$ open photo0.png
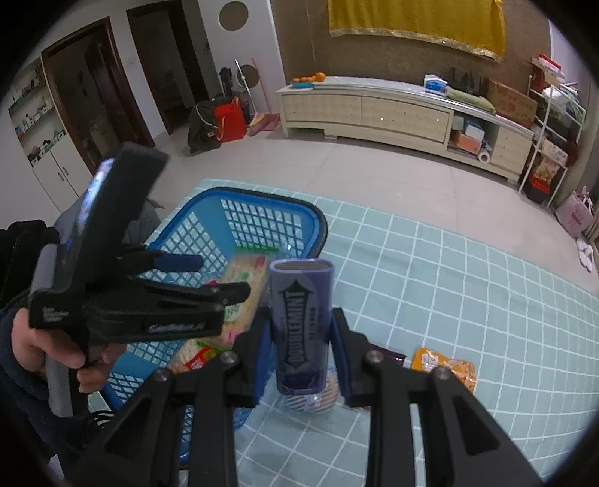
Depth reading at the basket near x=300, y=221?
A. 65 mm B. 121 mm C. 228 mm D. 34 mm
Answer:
C
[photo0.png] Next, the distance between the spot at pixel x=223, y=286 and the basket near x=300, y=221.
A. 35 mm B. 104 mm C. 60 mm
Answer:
B
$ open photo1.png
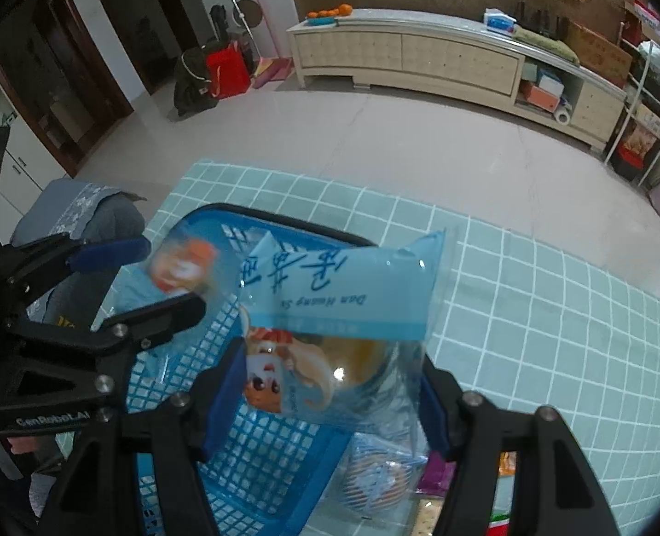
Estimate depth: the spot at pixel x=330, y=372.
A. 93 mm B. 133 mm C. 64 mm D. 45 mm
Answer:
A
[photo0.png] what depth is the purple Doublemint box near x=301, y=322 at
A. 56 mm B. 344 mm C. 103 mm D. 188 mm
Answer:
C
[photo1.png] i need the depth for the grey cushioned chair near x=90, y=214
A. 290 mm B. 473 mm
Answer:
B
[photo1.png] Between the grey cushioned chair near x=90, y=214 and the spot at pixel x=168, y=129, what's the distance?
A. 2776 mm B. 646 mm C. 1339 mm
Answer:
C
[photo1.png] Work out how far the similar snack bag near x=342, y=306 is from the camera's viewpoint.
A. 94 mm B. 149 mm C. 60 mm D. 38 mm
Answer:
A
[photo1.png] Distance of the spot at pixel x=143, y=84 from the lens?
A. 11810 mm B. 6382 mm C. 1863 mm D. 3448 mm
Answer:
C
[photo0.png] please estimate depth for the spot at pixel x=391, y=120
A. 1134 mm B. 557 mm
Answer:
A
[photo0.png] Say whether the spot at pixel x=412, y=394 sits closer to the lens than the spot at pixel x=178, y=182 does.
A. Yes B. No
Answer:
A
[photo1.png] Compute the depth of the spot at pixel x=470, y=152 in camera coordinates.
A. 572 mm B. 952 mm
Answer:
B
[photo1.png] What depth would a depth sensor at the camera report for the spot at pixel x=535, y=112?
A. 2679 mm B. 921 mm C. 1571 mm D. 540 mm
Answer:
B
